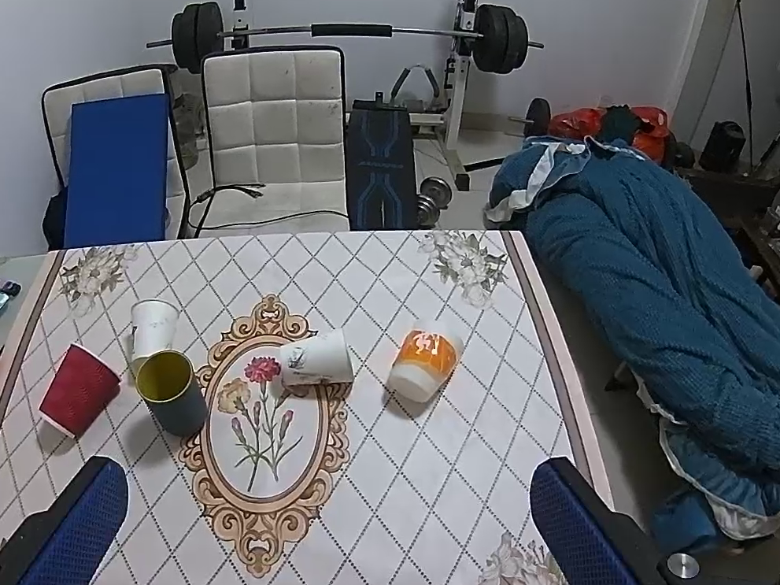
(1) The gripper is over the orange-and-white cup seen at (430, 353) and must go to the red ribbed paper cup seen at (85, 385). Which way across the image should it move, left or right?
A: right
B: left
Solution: B: left
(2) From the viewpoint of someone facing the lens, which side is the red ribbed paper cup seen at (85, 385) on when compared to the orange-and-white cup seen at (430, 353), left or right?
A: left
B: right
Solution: B: right
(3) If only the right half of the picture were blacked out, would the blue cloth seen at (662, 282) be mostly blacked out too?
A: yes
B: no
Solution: A: yes
